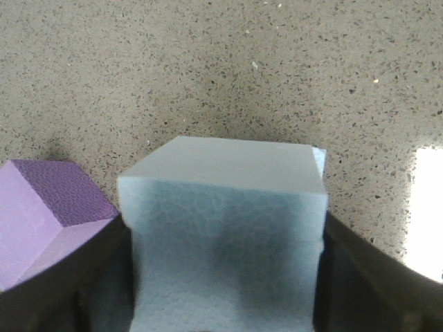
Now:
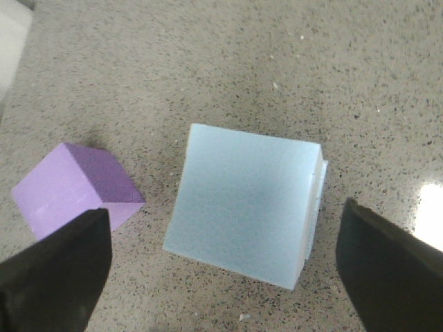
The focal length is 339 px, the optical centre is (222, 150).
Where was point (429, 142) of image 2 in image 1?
[439, 112]
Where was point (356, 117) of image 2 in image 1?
[351, 91]
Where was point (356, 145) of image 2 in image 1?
[354, 124]
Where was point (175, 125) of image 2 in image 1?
[145, 123]
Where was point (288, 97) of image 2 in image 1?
[270, 77]
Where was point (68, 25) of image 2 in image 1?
[12, 22]
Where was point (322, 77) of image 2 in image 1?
[308, 49]
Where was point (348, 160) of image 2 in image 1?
[347, 142]
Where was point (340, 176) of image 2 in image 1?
[339, 161]
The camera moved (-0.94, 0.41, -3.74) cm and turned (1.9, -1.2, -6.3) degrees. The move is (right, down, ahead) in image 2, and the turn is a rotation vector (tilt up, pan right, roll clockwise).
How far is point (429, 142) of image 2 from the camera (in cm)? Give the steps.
Match in image 1: (439, 112)
Lens distortion: small
Without the rotation = (439, 112) rotated by (-1.9, 1.2, 6.3) degrees = (451, 148)
Parallax in x = 451 − 429 = 22 px
Pixels from centre = 451 − 222 = 229 px
Depth = (focal length × move right − pixels from centre × move ahead) / parallax = (339 × (-0.94) − 229 × (-3.74)) / 22 = (-318.66 − (-856.46)) / 22 = 537.8 / 22 = 24.4 cm
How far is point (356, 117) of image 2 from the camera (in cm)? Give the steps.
Match in image 1: (351, 91)
Lens distortion: small
Without the rotation = (351, 91) rotated by (-1.9, 1.2, 6.3) degrees = (364, 117)
Parallax in x = 364 − 356 = 8 px, too small to triangulate
Depth by eye ≈ 25.3 cm
